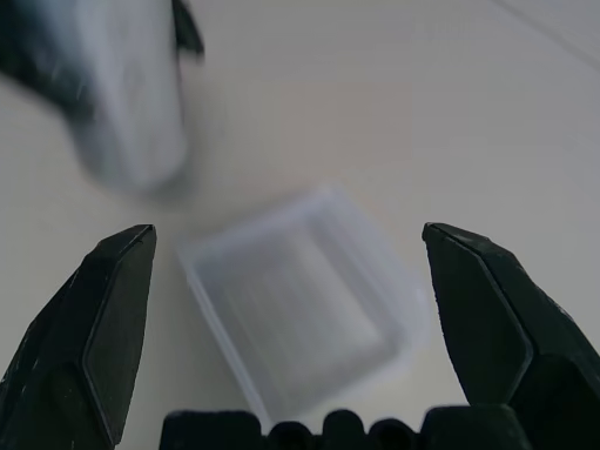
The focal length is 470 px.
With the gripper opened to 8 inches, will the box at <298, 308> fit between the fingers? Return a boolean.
True
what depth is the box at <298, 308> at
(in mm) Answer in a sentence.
The estimated depth of the box at <298, 308> from the camera is 272 millimetres.
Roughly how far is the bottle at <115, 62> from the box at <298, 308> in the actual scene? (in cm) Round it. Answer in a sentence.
A straight line from the bottle at <115, 62> to the box at <298, 308> would be 17 centimetres long.
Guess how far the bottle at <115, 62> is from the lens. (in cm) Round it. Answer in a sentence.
The bottle at <115, 62> lies at roughly 19 centimetres from the camera.
